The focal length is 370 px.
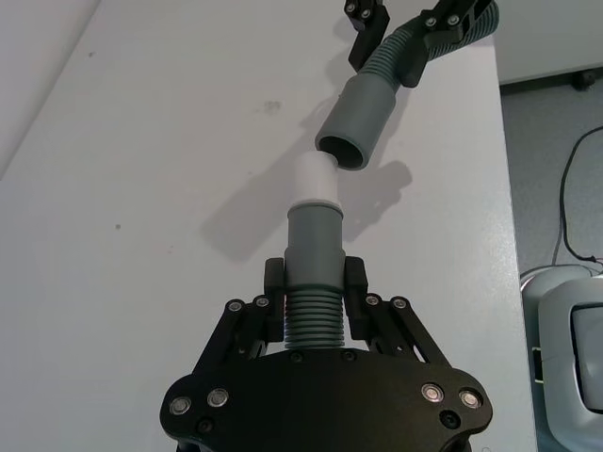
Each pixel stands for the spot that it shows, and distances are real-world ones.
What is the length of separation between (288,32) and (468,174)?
27.8 cm

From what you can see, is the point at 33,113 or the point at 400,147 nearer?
the point at 400,147

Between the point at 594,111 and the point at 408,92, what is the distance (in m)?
1.208

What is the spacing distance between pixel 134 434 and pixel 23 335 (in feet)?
0.507

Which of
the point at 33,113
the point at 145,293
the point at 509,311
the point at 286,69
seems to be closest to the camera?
the point at 509,311

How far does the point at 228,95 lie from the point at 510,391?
0.379 metres

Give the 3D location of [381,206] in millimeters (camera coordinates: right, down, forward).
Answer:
(69, -18, 319)

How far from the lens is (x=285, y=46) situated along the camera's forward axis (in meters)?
0.433

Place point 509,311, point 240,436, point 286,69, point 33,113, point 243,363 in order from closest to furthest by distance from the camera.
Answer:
point 240,436 → point 243,363 → point 509,311 → point 286,69 → point 33,113

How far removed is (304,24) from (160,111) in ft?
0.661

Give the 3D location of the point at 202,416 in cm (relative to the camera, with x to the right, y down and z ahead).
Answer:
(-2.7, 5.1, 9.9)

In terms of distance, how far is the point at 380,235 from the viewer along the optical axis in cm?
30.6

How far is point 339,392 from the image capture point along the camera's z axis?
10.5cm

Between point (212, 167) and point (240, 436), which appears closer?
point (240, 436)

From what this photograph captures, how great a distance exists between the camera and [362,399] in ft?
0.337

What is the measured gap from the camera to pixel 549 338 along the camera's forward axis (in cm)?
67.9

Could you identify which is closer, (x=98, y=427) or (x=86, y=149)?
(x=98, y=427)

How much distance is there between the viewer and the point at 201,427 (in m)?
0.098

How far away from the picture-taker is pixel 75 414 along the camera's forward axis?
0.294 meters

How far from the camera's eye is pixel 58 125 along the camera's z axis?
0.473 meters

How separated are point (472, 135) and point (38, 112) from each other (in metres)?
0.553

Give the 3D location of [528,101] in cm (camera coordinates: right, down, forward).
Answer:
(78.5, -43.7, 126.7)

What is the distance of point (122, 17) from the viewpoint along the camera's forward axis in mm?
555
